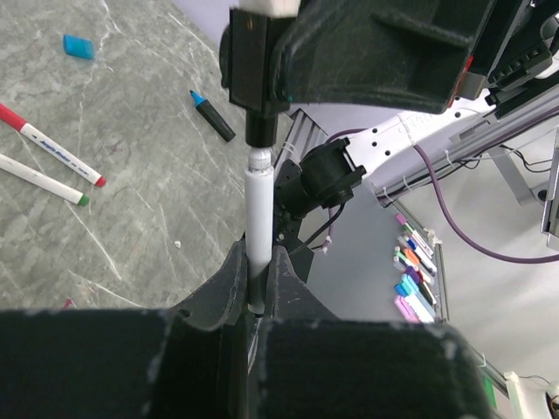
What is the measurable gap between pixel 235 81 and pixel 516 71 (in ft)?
0.758

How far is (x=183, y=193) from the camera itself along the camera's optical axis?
17.87 inches

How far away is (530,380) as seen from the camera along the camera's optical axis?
2.649 ft

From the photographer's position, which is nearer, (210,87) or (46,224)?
(46,224)

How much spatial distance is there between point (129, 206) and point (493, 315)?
131.2 centimetres

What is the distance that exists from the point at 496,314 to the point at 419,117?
108.4 centimetres

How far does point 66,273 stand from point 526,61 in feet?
1.332

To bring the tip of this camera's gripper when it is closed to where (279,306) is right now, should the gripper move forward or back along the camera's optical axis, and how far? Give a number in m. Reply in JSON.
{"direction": "back", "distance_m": 0.067}

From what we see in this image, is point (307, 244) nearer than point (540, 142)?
Yes

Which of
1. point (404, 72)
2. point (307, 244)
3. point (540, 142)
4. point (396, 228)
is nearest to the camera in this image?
point (404, 72)

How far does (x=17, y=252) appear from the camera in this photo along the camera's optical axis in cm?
30.1

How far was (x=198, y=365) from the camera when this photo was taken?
0.159 feet

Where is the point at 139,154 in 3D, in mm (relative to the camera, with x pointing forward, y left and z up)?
(434, 177, 72)

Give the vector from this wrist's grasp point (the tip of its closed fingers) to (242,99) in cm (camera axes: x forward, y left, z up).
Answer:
(-6.6, 0.3, 4.5)

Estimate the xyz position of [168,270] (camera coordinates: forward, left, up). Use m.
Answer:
(0.391, 0.126, -0.067)

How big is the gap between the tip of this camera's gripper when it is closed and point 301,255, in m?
0.407

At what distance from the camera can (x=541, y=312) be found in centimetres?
115.6

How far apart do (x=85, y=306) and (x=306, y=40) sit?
0.332 meters

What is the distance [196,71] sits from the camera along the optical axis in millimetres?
592

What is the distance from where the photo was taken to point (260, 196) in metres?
0.105

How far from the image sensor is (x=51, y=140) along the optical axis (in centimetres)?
36.6

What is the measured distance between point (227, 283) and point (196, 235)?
0.350 meters

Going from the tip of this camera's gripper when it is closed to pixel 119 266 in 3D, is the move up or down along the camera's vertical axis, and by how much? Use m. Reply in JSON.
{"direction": "down", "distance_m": 0.040}

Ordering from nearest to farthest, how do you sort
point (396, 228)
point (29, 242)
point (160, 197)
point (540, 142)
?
point (29, 242) → point (160, 197) → point (540, 142) → point (396, 228)

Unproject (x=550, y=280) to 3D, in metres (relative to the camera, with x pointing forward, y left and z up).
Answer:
(1.060, -0.854, -0.216)

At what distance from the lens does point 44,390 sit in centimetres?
3.0

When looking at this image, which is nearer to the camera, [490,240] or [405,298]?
[405,298]
